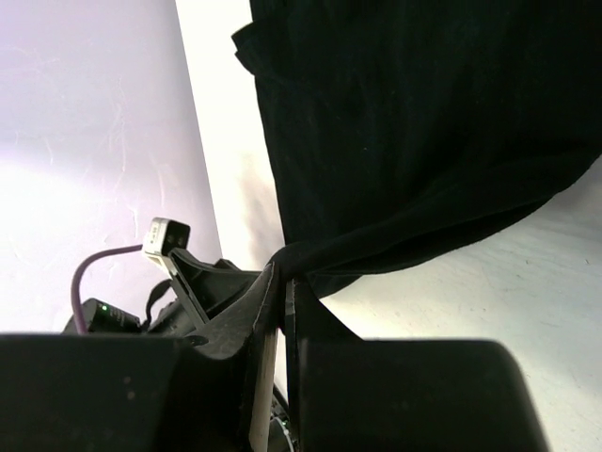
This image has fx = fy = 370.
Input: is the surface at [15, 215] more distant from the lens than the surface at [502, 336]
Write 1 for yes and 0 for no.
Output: 1
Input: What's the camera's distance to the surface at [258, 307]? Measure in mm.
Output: I'd estimate 98mm.
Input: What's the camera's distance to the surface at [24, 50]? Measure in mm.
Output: 553mm.
